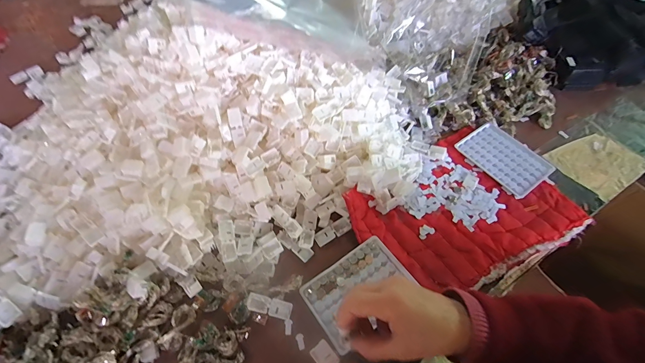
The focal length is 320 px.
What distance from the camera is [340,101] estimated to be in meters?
0.482

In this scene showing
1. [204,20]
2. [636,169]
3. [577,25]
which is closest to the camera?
[204,20]

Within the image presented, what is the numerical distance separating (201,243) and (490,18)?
703mm

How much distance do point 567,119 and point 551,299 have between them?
0.419m

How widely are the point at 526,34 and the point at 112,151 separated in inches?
29.85

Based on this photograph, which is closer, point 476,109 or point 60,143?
point 60,143

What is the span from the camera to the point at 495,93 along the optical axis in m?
0.589

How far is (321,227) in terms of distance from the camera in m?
0.464

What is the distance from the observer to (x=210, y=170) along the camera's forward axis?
437 mm

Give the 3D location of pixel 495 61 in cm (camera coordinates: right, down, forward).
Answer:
(33.5, -23.2, 61.9)

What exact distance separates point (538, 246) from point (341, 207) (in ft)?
0.908

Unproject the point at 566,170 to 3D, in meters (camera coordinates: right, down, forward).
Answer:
(0.400, -0.019, 0.523)

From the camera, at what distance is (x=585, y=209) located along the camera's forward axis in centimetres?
47.9

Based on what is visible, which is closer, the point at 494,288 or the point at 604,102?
the point at 494,288

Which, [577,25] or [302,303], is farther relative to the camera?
[577,25]

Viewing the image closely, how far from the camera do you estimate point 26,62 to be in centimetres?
67.7

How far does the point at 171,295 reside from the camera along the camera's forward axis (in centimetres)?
40.2

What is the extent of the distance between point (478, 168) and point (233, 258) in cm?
39.9

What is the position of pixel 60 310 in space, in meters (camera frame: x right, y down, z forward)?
(-0.317, 0.157, 0.386)

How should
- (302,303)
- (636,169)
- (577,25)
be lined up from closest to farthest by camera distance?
1. (302,303)
2. (636,169)
3. (577,25)

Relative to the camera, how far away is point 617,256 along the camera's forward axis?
83.3cm

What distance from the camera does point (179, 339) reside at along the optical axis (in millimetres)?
381

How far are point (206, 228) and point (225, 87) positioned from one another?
209 mm
